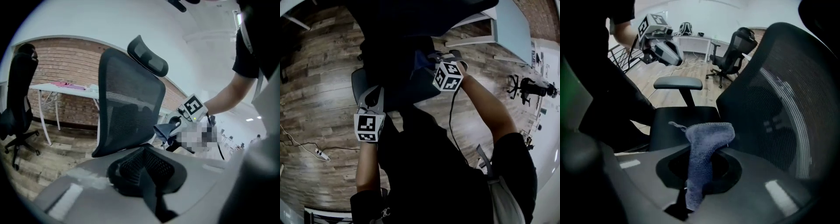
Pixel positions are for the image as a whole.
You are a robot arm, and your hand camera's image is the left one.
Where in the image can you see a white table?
[66,89]

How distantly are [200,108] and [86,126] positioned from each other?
1.450 meters

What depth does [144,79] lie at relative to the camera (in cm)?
36.1

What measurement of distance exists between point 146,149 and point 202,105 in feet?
0.715

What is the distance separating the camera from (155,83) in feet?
1.431

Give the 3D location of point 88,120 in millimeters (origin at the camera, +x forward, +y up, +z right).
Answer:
(959, -86, -945)

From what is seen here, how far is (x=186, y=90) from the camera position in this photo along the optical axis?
1.730 metres

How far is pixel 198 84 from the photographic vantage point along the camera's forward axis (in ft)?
6.672

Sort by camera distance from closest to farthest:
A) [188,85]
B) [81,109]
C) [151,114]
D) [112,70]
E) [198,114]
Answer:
[198,114] → [112,70] → [151,114] → [81,109] → [188,85]

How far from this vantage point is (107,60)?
196 mm

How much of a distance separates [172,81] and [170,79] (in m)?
0.115

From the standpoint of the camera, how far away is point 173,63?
1.141 metres

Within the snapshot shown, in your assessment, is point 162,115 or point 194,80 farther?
point 194,80

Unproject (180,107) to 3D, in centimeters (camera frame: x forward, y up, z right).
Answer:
(24.3, 3.3, 15.4)

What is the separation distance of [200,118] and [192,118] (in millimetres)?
39

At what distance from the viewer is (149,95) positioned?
41.7 centimetres

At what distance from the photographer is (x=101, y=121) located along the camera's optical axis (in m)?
0.240

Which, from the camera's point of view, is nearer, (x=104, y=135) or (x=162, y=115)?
(x=104, y=135)
